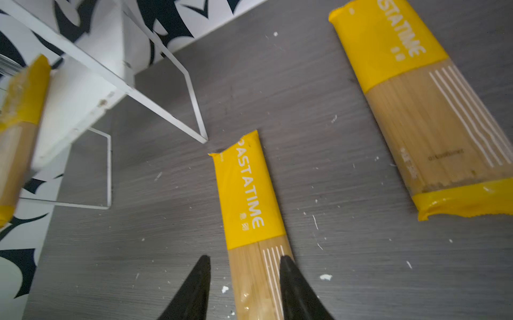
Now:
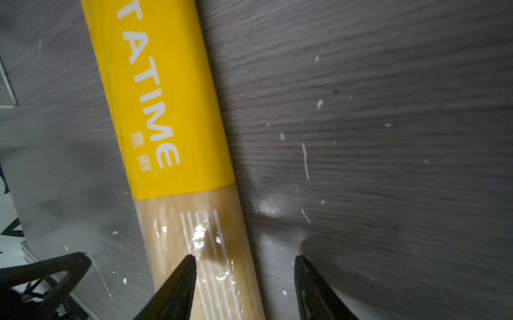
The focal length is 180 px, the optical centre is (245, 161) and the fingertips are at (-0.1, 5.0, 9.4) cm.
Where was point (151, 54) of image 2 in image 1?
[254, 184]
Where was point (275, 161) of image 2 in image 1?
[303, 223]
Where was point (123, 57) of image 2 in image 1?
[240, 184]
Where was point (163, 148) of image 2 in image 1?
[255, 219]
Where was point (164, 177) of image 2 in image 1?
[255, 232]
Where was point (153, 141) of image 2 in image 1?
[251, 216]
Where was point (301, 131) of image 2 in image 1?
[311, 210]
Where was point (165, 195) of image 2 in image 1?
[254, 241]
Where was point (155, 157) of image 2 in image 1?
[251, 223]
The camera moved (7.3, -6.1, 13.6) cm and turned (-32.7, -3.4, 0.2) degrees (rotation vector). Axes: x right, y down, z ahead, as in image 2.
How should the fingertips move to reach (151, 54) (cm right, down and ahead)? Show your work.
In image 1: (254, 184)
Lens distortion: small
With the camera's turn undone = (254, 184) rotated by (32.7, 3.4, -0.2) degrees = (266, 75)
Parallax in x = 266 - 151 = 115 px
Pixels from centre = 266 - 245 = 21 px
Depth = (focal length * move right - pixels from centre * move ahead) / parallax = (180 * 7.3 - 21 * 13.6) / 115 = (1314 - 285.6) / 115 = 1028.4 / 115 = 8.9 cm
Right of the camera ≈ -4.6 cm
Down from the camera ≈ -5.0 cm
From the fingertips = (right, down, depth) - fingertips = (-4.6, -5.0, 8.9) - (-0.1, 5.0, 9.4) = (-4.5, -10.0, -0.5) cm
If I closed now, would that point be between the fingertips? no
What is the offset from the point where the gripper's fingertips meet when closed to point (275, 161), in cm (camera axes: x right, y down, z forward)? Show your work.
In image 1: (303, 223)
Lens distortion: small, but non-square pixels can throw off triangulation
Depth ≈ 9.4 cm
Right of the camera = (x - centre x) * depth / focal length = (275 - 245) * 9.4 / 180 = 1.6 cm
Down from the camera = (y - centre y) * depth / focal length = (161 - 161) * 9.4 / 180 = 0.0 cm
From the fingertips = (right, down, depth) - fingertips = (1.6, 0.0, 9.4) - (-0.1, 5.0, 9.4) = (1.7, -5.0, 0.0) cm
If I closed now, would that point be between the fingertips? no
